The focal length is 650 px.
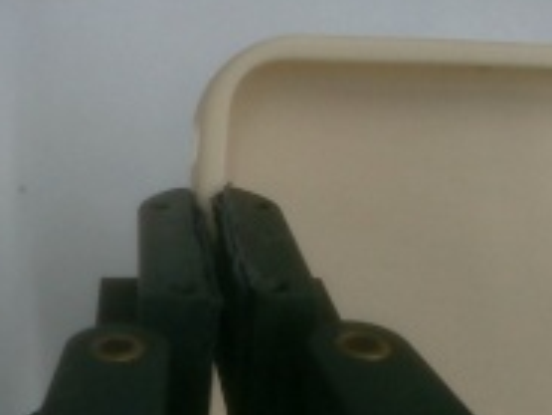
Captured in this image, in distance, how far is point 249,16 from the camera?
7.82 inches

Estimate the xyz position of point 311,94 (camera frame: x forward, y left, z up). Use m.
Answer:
(0.101, -0.005, 0.017)

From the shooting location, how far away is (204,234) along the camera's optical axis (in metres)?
0.087

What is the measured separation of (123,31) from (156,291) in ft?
0.405

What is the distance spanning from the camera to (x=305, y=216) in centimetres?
10.5

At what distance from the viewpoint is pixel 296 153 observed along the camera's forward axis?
10.2 cm

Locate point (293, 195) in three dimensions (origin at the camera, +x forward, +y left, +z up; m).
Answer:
(0.104, -0.002, 0.002)

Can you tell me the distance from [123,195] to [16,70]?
4.3 cm

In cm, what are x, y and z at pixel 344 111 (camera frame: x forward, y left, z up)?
(10.3, -1.0, 1.5)

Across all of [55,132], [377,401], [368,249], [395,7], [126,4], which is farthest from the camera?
[395,7]

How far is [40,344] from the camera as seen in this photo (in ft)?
0.467

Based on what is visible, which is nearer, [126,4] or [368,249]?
[368,249]

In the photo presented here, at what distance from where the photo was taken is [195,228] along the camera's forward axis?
8.7cm

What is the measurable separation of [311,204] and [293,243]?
0.96 inches

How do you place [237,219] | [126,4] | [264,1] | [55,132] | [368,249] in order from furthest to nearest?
[264,1], [126,4], [55,132], [368,249], [237,219]

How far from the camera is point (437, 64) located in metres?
0.101

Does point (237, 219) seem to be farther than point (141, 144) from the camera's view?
No

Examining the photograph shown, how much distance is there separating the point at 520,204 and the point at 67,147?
4.03 inches

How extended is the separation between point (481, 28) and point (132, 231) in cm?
15.2

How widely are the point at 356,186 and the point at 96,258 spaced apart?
76mm

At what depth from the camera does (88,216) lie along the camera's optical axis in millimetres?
157

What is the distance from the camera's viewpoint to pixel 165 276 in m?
0.075
